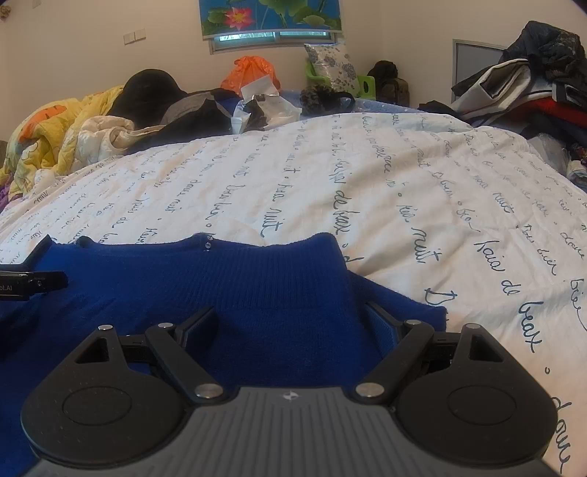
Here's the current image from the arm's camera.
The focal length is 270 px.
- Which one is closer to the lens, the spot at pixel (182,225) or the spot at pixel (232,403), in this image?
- The spot at pixel (232,403)
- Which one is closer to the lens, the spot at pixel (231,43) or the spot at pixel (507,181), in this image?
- The spot at pixel (507,181)
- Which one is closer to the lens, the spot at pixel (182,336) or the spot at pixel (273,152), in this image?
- The spot at pixel (182,336)
